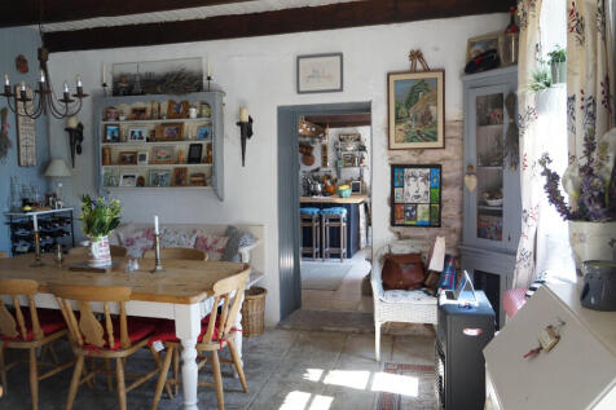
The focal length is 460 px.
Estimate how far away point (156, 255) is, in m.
2.949
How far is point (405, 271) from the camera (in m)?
3.501
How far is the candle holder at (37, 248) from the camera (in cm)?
321.3
